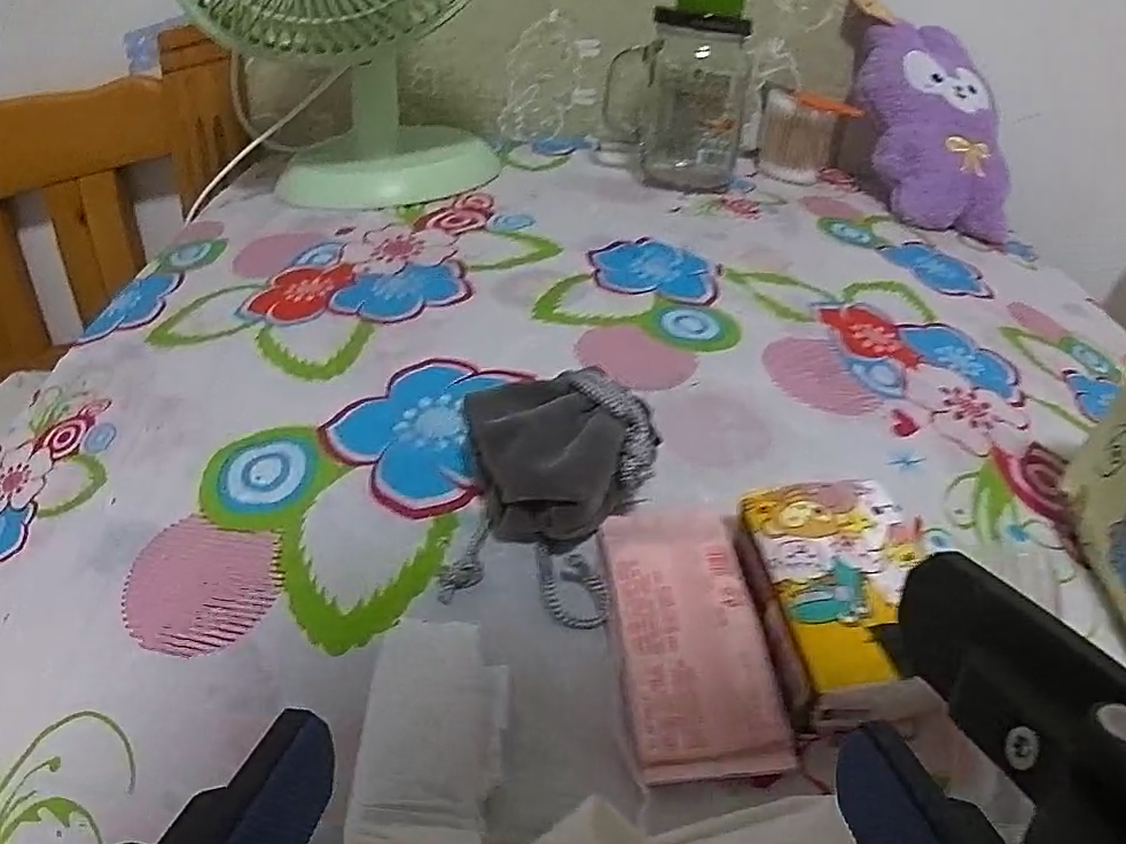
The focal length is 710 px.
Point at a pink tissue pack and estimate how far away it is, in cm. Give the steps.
Location: (696, 655)
Edges: (619, 659), (764, 633)
Span in pixels = sqrt((764 - 619)^2 + (659 - 633)^2) = 147 px
Actual span ≈ 4.0 cm
Depth = focal length * actual span / span in pixels = 710 * 4.0 / 147 = 19.3 cm
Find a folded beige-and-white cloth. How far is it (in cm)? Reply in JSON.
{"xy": [421, 815], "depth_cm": 14.1}
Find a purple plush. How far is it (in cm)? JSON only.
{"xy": [937, 122], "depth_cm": 45.4}
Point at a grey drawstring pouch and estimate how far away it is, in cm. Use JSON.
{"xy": [558, 460], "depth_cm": 20.1}
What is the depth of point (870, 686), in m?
0.162
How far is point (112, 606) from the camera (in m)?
0.187
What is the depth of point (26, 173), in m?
0.465
